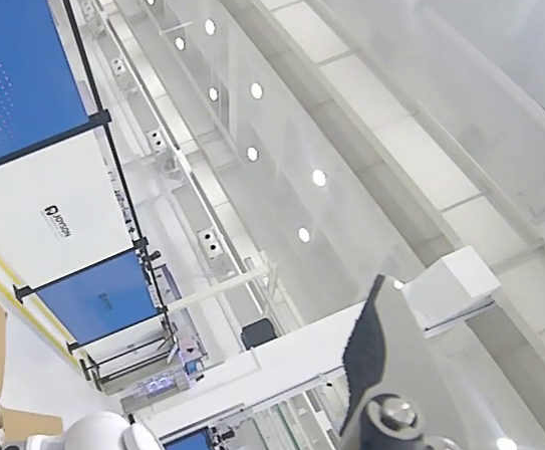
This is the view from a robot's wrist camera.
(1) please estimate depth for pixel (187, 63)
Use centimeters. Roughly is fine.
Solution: 839 centimeters
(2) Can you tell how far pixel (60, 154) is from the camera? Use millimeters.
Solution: 2620 millimeters
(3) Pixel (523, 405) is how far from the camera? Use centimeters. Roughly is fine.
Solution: 579 centimeters
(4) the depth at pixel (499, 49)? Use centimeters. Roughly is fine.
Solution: 503 centimeters
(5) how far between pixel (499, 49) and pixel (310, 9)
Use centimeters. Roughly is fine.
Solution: 254 centimeters
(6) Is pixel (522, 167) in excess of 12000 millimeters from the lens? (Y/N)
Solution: N
